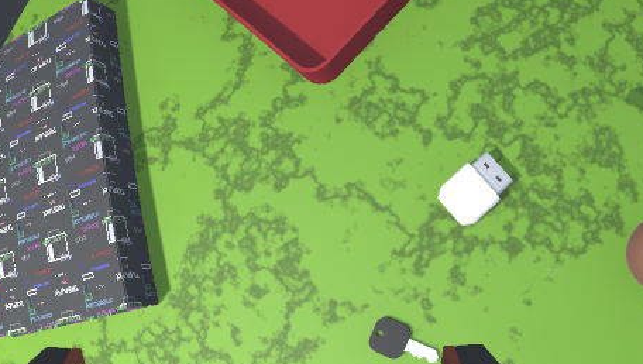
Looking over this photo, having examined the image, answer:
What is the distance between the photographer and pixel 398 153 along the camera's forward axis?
1.060 ft

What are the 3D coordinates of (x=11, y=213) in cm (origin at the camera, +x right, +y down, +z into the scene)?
(-22.9, 1.9, 36.4)

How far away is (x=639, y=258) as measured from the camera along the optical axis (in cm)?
24.7

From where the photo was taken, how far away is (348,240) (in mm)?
324

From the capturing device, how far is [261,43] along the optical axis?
1.180ft

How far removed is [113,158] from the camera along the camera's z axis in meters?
0.353

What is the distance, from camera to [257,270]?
1.110ft

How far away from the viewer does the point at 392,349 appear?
30.5 centimetres

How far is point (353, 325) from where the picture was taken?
0.316 meters
